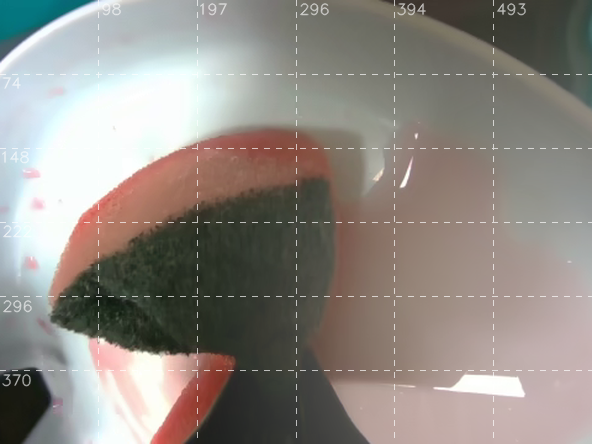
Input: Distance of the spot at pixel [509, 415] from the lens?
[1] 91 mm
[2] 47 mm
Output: [1]
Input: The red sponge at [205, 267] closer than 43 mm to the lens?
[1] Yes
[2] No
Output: [2]
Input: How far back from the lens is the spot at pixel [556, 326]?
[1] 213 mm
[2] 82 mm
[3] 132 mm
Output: [2]
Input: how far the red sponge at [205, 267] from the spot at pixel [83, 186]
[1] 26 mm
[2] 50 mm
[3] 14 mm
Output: [2]
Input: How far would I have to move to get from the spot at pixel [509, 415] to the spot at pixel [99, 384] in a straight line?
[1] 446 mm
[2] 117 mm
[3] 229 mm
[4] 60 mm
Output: [2]
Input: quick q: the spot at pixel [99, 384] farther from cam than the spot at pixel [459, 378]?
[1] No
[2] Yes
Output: [2]
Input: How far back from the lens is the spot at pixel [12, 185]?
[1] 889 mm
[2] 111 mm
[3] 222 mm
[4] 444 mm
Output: [2]
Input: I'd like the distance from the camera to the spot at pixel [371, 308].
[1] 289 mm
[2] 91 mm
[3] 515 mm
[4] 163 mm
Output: [2]
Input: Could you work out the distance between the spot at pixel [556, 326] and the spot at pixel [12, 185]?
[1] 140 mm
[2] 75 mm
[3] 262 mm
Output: [1]
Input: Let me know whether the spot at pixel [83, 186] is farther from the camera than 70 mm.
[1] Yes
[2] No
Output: [1]
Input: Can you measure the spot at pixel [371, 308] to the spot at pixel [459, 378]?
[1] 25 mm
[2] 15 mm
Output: [1]
